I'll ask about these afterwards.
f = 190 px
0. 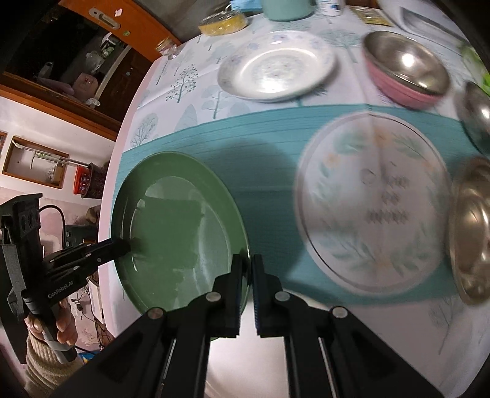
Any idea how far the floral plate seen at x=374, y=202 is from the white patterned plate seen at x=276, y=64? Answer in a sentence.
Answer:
The real-world distance between the floral plate seen at x=374, y=202 and the white patterned plate seen at x=276, y=64 is approximately 24.7 centimetres.
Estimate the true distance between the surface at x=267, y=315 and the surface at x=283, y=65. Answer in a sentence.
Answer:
The surface at x=267, y=315 and the surface at x=283, y=65 sit about 31.4 centimetres from each other.
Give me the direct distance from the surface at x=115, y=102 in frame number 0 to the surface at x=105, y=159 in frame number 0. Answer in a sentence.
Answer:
The distance from the surface at x=115, y=102 in frame number 0 to the surface at x=105, y=159 in frame number 0 is 53.3 centimetres.
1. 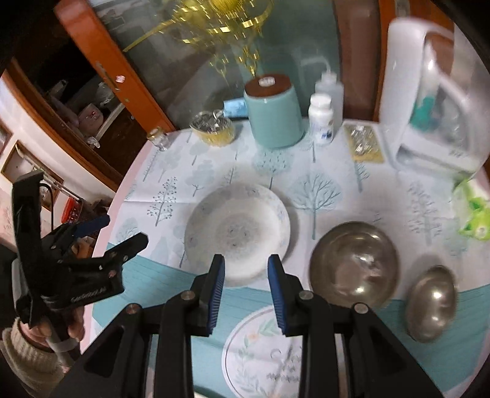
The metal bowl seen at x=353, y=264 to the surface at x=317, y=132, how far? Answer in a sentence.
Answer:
The metal bowl seen at x=353, y=264 and the surface at x=317, y=132 are 25.4 centimetres apart.
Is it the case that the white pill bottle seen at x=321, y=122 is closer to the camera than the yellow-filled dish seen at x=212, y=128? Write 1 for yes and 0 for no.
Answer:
1
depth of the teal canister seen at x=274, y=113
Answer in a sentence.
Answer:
Judging by eye, the teal canister seen at x=274, y=113 is 30.1 centimetres from the camera.
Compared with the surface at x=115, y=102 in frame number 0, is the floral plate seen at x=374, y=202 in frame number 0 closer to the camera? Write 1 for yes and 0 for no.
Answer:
1
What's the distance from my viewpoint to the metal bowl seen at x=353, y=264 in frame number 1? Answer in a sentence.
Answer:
The z-distance from the camera to the metal bowl seen at x=353, y=264 in frame number 1 is 21.2 centimetres.
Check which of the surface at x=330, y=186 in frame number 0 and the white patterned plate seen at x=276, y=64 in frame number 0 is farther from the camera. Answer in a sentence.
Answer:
When the surface at x=330, y=186 in frame number 0 and the white patterned plate seen at x=276, y=64 in frame number 0 are compared by camera distance, the farther is the white patterned plate seen at x=276, y=64 in frame number 0.
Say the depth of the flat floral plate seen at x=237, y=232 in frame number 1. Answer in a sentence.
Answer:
The flat floral plate seen at x=237, y=232 in frame number 1 appears at a camera distance of 31.8 centimetres.
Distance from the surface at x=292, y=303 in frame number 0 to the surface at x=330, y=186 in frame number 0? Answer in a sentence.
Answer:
The real-world distance between the surface at x=330, y=186 in frame number 0 and the surface at x=292, y=303 in frame number 0 is approximately 14.2 centimetres.
